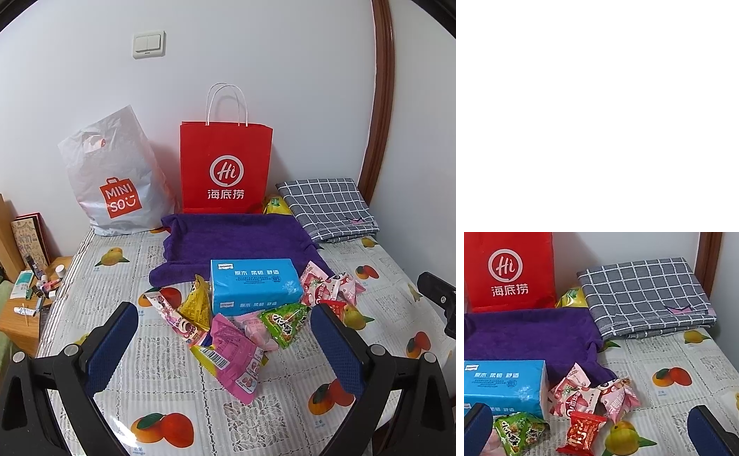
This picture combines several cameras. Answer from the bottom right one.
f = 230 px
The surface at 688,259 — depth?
69.8 cm
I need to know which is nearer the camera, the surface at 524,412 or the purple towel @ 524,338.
the surface at 524,412
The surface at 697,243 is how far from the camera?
66.9 cm
